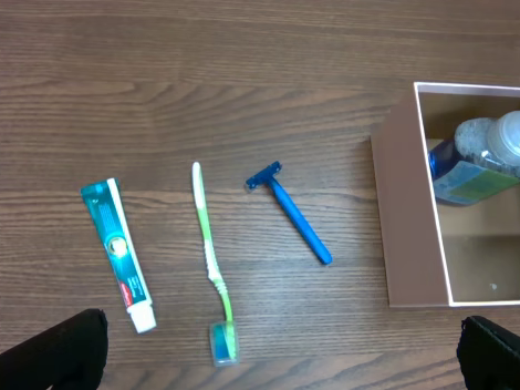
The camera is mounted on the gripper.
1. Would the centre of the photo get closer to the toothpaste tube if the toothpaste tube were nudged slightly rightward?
yes
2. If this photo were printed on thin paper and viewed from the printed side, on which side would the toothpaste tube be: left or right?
left
